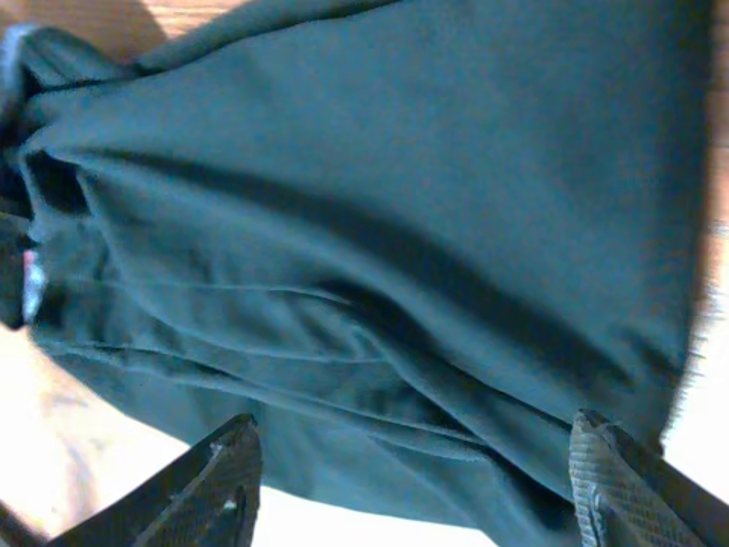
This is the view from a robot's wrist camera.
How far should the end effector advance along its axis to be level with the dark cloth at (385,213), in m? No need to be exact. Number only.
0.12
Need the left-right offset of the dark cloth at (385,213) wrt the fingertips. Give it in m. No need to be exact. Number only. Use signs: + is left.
+0.01
